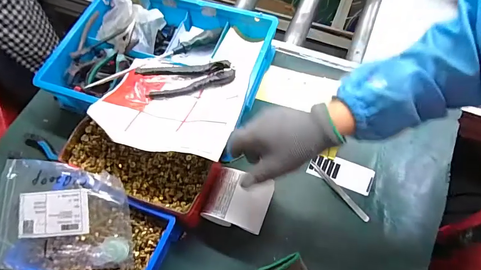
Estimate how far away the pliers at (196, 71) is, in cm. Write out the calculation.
Edge pixels: (135, 72), (230, 64)
Real span across the view ~ 16.6 cm
Span in pixels = sqrt((230 - 135)**2 + (72 - 64)**2) = 95 px
Focal length ~ 320 px
Depth = focal length * real span / span in pixels = 320 * 16.6 / 95 = 55.9 cm
